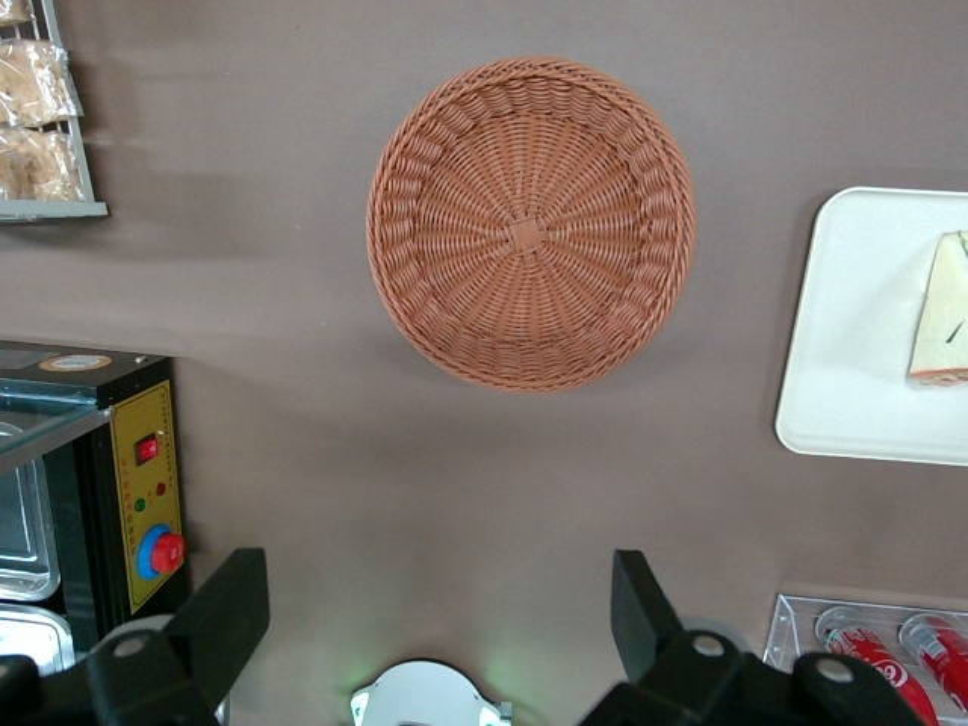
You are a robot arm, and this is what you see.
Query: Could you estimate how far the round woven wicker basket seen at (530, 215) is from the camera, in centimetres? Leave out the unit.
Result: 56.1
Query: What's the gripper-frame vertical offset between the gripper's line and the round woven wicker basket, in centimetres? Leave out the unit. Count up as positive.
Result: 13.2
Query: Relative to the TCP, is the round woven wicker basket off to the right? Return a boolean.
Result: True
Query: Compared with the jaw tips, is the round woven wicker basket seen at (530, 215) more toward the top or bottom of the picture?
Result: Top
